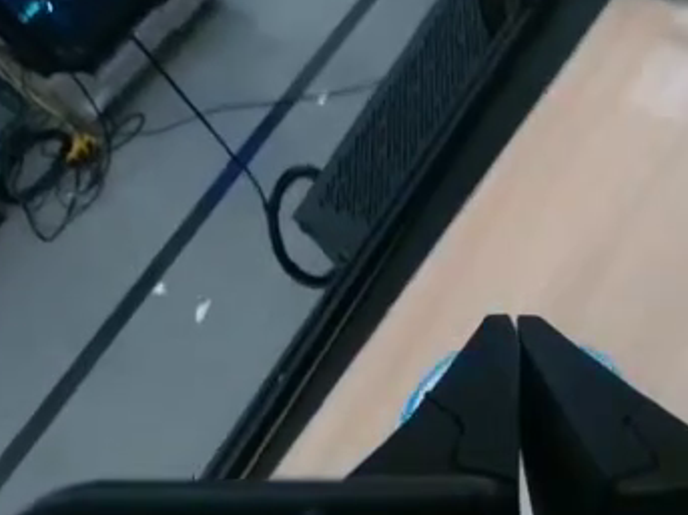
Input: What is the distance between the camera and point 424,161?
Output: 0.58 m
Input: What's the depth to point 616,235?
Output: 0.34 m
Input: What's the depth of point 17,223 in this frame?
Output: 2.25 m
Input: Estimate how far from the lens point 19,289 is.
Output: 2.09 m
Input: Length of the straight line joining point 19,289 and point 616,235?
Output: 2.06 m
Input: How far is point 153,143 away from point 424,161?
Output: 1.76 m
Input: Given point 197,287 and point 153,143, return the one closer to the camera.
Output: Point 197,287
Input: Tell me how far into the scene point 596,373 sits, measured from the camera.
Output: 0.08 m
